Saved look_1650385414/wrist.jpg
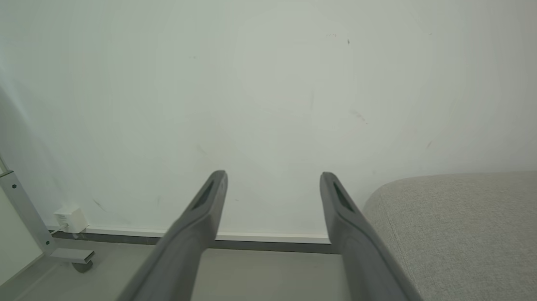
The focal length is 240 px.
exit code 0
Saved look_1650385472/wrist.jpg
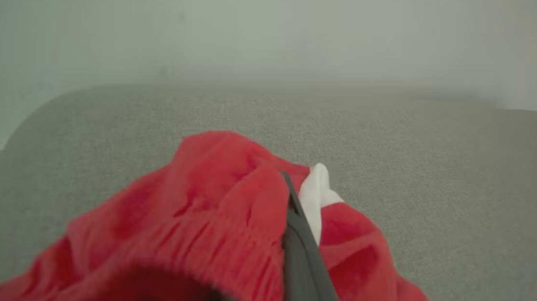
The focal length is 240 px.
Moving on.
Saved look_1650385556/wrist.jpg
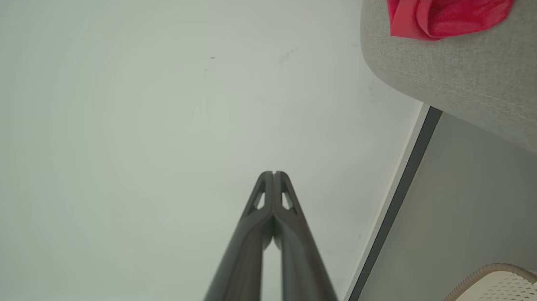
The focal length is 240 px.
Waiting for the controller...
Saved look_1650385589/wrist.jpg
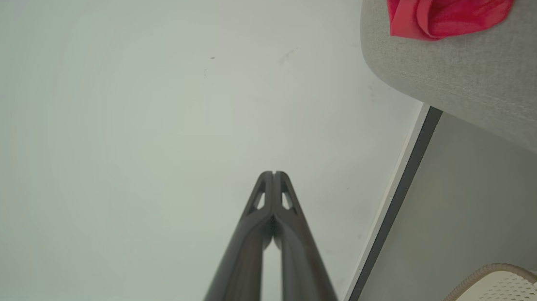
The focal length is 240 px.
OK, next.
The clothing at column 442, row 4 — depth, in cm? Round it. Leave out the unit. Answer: 17
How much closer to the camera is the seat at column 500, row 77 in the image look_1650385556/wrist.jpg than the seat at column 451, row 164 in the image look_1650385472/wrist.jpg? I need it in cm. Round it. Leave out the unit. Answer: 10
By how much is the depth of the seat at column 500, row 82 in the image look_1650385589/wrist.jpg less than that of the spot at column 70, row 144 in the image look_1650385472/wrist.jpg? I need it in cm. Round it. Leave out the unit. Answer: 3
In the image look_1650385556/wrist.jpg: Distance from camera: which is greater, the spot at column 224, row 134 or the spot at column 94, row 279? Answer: spot at column 94, row 279
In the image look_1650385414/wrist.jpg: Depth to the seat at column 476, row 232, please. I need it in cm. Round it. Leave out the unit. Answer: 27
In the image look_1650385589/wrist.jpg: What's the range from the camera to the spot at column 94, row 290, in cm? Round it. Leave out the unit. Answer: 86
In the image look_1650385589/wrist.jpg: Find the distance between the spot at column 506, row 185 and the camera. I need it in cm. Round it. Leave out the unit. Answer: 43
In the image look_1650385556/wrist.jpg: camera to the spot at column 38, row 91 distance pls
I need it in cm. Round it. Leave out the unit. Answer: 55
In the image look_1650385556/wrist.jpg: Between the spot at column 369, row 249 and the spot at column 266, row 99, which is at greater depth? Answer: spot at column 369, row 249
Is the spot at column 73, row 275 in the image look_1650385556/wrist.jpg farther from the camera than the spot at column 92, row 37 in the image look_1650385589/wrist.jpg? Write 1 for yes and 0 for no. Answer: 1
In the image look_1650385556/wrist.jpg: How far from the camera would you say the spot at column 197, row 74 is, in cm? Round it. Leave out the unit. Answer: 55
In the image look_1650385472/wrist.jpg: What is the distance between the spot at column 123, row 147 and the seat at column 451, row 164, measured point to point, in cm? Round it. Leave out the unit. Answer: 33
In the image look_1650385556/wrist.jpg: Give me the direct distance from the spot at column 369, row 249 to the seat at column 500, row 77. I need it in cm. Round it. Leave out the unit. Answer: 79
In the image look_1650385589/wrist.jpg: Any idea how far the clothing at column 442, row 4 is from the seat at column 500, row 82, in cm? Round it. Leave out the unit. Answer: 7
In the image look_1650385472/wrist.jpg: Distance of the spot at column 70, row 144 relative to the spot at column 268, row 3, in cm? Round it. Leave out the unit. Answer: 26
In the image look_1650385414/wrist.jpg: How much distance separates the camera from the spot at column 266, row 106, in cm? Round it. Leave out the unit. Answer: 59
